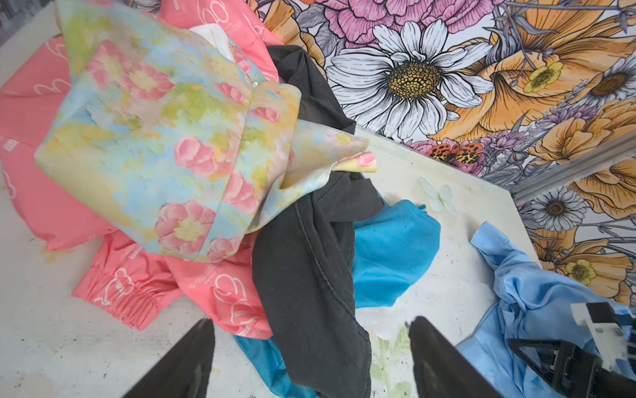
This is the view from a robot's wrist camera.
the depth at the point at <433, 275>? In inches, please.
about 18.6 inches
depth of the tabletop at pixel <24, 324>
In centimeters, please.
about 21.6 centimeters
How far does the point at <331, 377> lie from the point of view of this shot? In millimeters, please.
about 224 millimeters
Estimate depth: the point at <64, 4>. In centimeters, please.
about 19.5 centimeters
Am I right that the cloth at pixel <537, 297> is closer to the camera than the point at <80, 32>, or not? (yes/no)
no
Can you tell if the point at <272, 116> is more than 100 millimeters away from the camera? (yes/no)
yes
